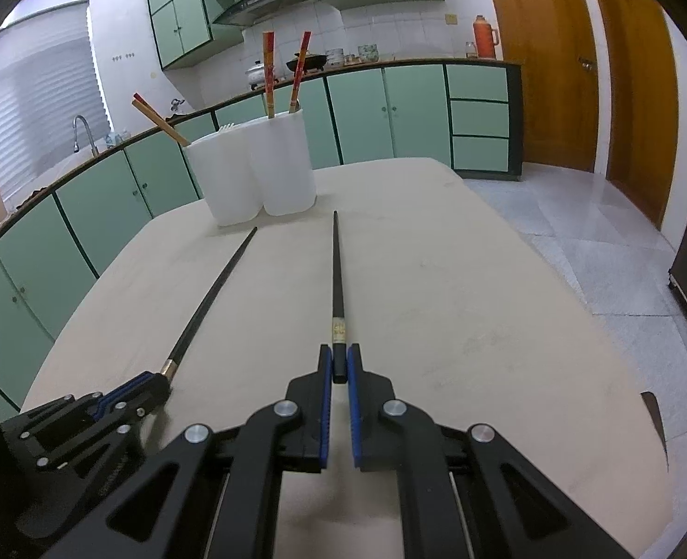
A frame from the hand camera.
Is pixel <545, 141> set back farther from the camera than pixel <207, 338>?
Yep
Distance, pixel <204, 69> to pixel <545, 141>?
308.4 cm
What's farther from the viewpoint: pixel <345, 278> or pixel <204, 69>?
Pixel <204, 69>
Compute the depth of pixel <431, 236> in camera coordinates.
24.7 cm
